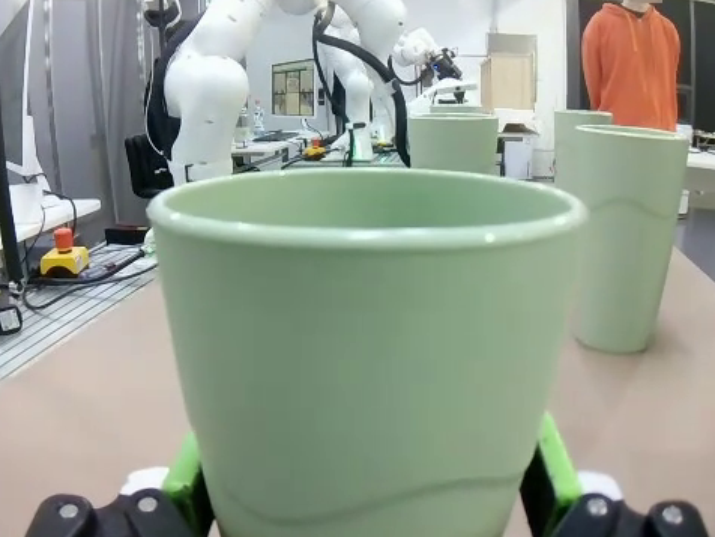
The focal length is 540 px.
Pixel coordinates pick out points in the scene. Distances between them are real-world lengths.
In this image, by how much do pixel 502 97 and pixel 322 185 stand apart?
2.42 meters

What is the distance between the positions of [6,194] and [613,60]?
2264mm

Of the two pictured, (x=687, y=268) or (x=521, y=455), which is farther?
(x=687, y=268)

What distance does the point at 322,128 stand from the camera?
3.34m

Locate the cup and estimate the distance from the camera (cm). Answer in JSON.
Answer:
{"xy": [361, 346], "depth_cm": 6.5}

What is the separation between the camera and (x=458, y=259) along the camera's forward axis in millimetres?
62

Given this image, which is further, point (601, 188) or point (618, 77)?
point (618, 77)

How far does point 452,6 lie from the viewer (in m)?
5.46

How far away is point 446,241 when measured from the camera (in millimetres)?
61

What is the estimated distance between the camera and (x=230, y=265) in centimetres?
6.5

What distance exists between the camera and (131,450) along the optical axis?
0.916ft

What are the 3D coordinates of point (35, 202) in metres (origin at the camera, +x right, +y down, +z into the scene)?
(-0.682, -0.138, 0.998)

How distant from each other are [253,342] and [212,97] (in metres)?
0.88

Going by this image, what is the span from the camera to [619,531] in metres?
0.09

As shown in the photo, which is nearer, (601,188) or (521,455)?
(521,455)

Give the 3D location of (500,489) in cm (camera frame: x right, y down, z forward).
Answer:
(2.4, 3.7, 8.4)

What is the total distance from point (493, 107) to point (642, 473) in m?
2.30

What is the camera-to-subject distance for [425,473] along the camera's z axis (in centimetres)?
7.4
